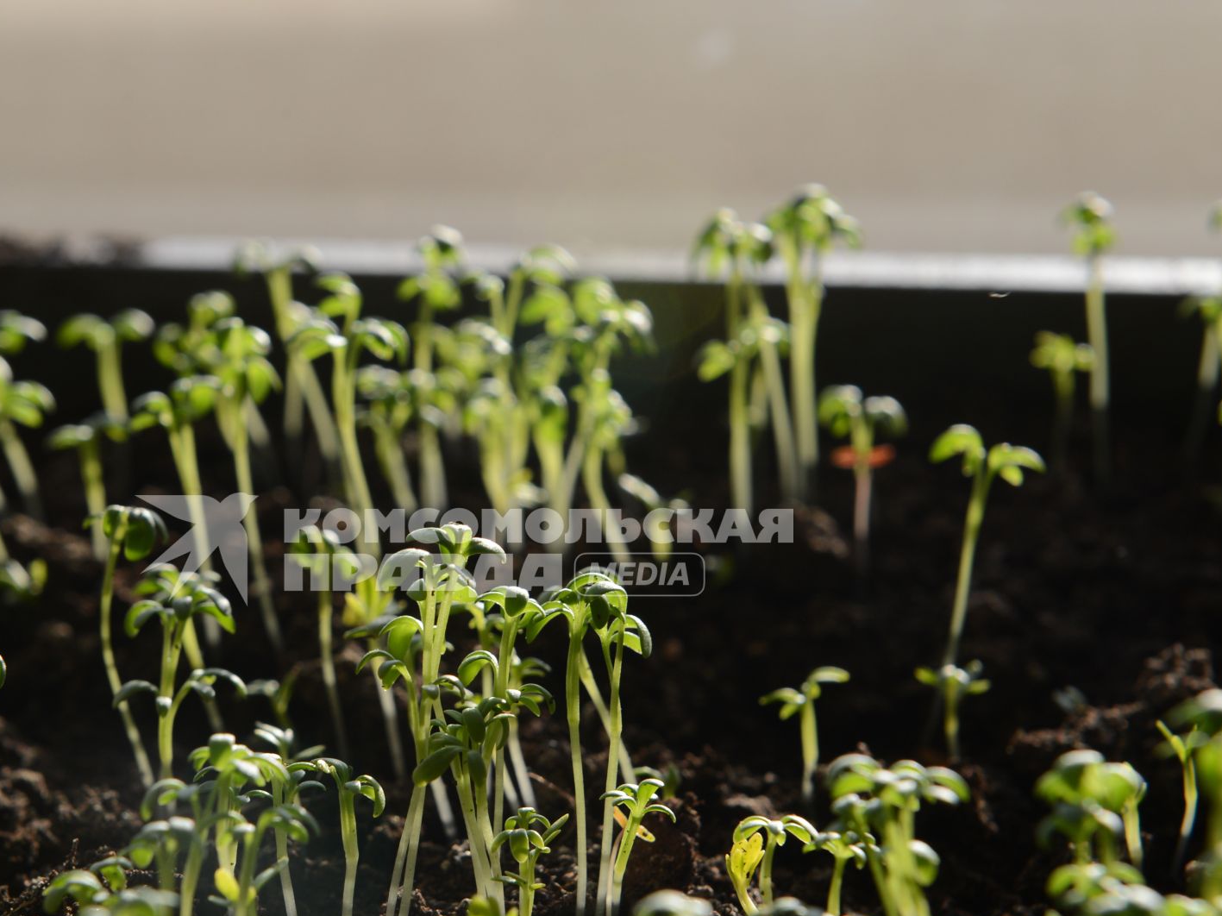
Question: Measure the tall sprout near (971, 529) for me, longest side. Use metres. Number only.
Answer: 0.046

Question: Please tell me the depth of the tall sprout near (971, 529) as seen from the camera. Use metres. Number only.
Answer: 0.260

